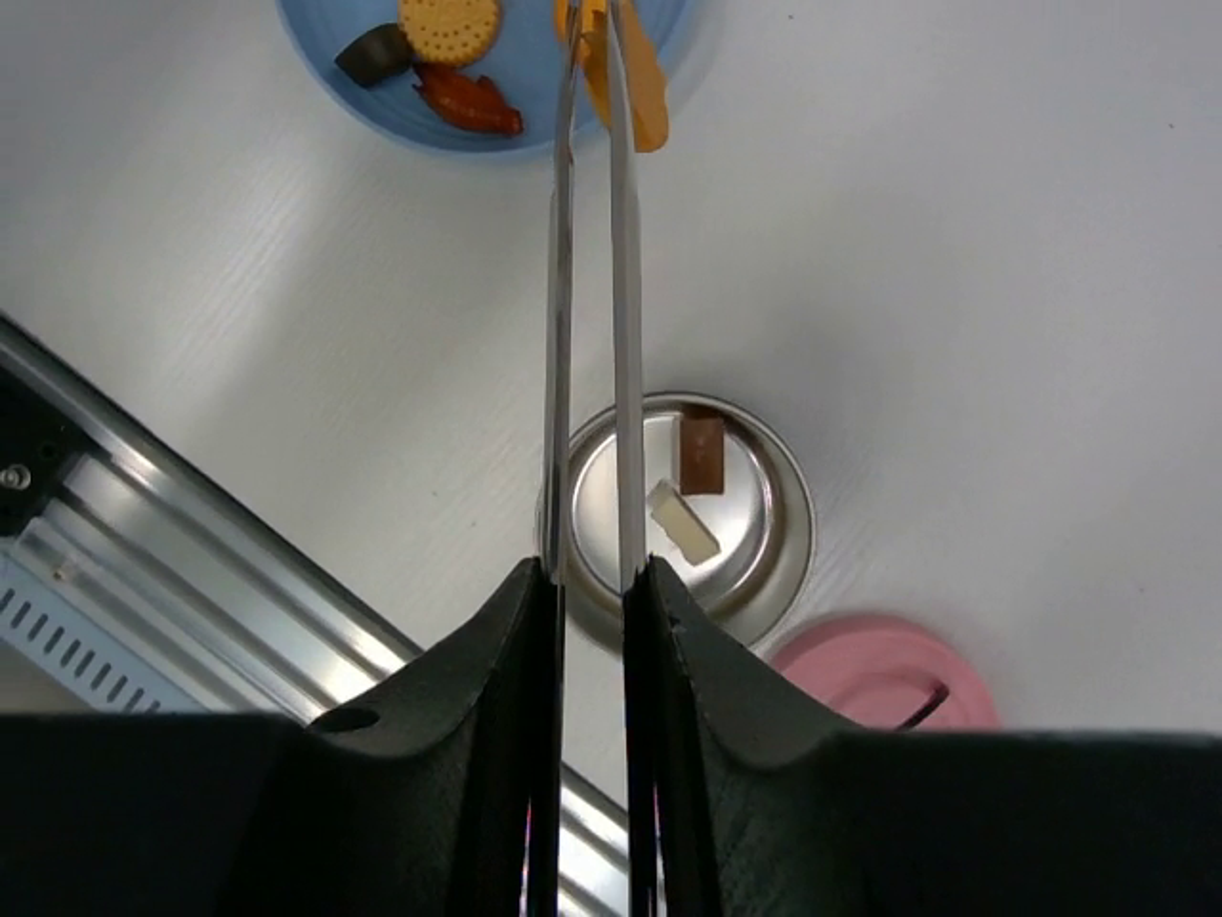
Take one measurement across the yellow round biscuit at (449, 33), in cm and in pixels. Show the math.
Real span ≈ 4.2 cm
Opposite edges: (405, 33), (495, 33)
Span in pixels = 495 − 405 = 90 px
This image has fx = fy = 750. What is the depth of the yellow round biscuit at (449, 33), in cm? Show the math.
Depth = focal length × real span ÷ span in pixels = 750 × 4.2 ÷ 90 = 35.0 cm
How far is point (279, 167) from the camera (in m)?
0.37
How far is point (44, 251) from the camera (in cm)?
38.1
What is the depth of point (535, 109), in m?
0.36
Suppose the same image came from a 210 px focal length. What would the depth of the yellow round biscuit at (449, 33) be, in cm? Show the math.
Depth = focal length × real span ÷ span in pixels = 210 × 4.2 ÷ 90 = 9.8 cm
